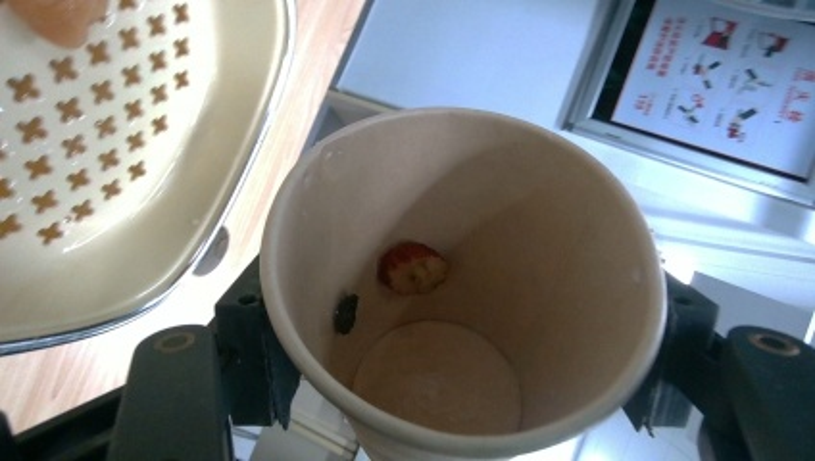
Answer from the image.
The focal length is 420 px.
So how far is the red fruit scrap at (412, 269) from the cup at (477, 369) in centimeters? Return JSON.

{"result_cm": 4.0}

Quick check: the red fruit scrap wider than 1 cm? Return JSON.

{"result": true}

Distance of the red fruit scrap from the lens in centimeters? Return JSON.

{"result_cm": 13.3}

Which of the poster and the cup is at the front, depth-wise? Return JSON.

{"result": "cup"}

